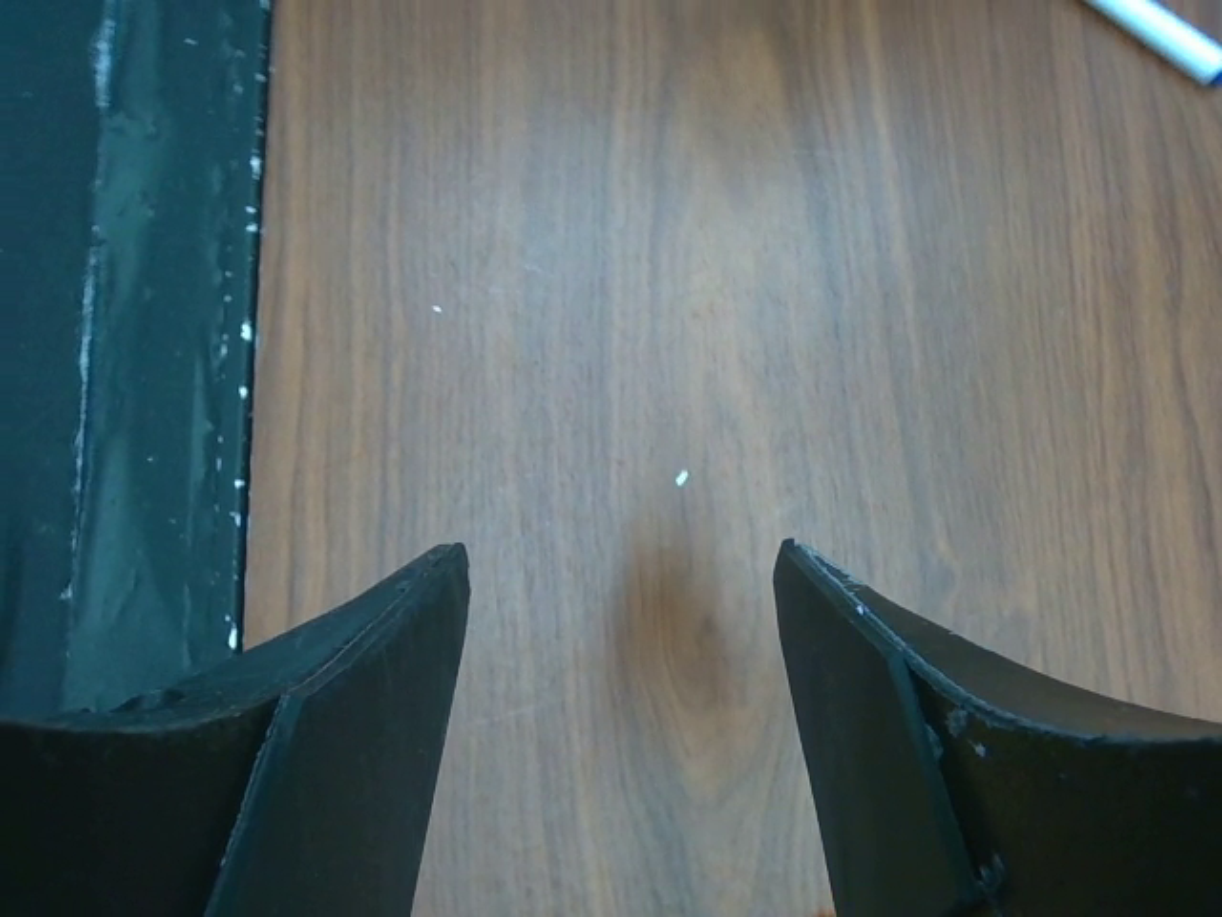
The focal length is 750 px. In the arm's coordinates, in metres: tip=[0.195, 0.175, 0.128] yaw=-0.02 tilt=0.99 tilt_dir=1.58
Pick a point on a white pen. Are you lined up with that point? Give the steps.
White pen: at (1159, 33)
Going straight down, the gripper lands at: (637, 558)
Error right in the picture ≈ 0.190 m
Error up in the picture ≈ 0.190 m
Picture right, in the arm's axes = (cos(yaw), sin(yaw)) = (cos(-0.02), sin(-0.02)) = (1.000, -0.020)
Picture up, in the arm's axes = (-sin(yaw), cos(yaw)) = (0.020, 1.000)
Move = error right · picture right + error up · picture up = 0.190 · (1.000, -0.020) + 0.190 · (0.020, 1.000) = (0.194, 0.186) m
Goal = tip + move = (0.195, 0.175) + (0.194, 0.186) = (0.389, 0.361) m
Length of the move = √(0.194² + 0.186²) = 0.269 m
Lined up (within 0.02 m)? 0.269 ≥ 0.02, so no
